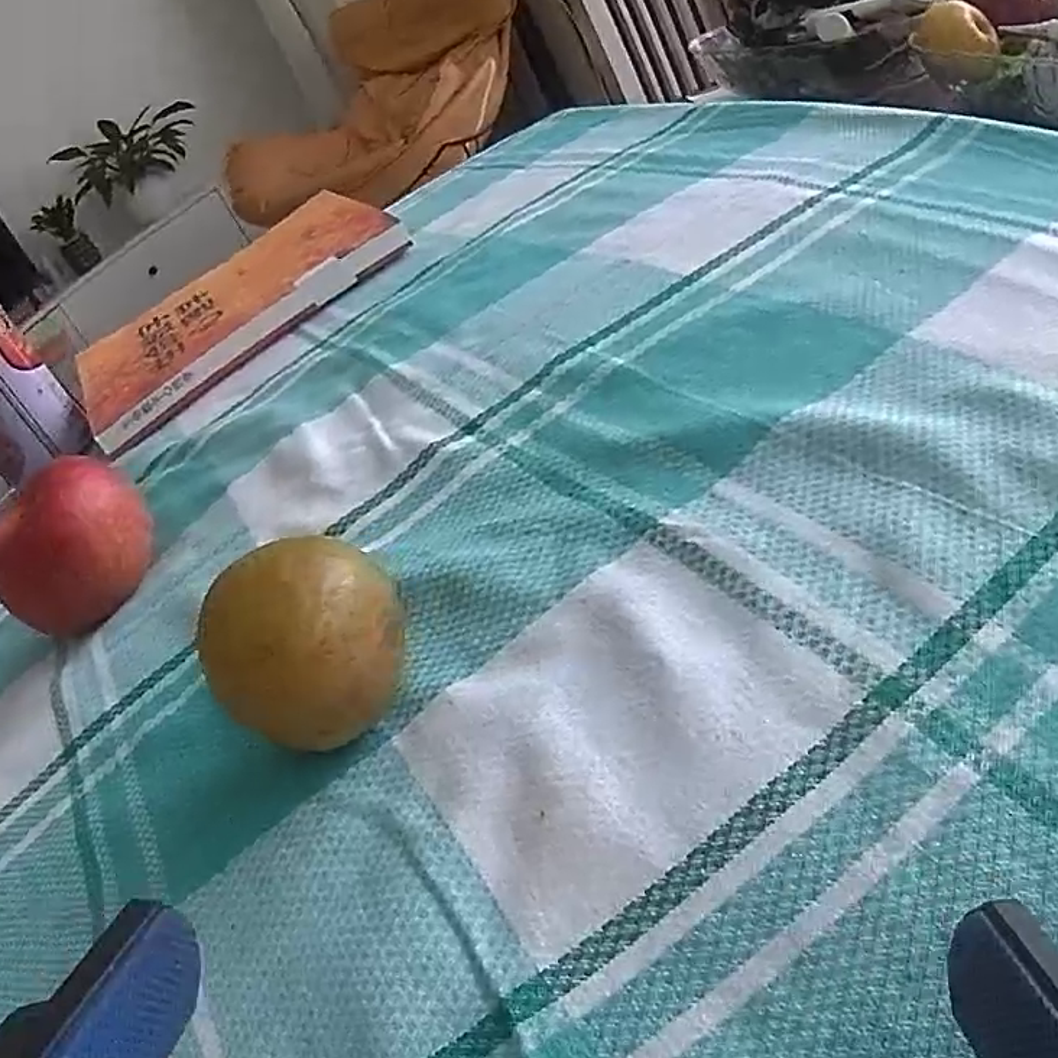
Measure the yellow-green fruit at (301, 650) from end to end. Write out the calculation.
Physical size ≈ 4.7 cm
Opposite edges: (301, 536), (301, 749)
Apparent size = 749 - 536 = 213 px
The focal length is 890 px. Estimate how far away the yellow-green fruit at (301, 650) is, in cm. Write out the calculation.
Depth = focal length * physical size / apparent size = 890 * 4.7 / 213 = 19.6 cm
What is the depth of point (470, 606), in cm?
22.2
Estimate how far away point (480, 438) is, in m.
0.28
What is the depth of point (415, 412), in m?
0.30
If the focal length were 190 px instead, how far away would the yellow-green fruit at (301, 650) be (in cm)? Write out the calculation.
Depth = focal length * physical size / apparent size = 190 * 4.7 / 213 = 4.2 cm
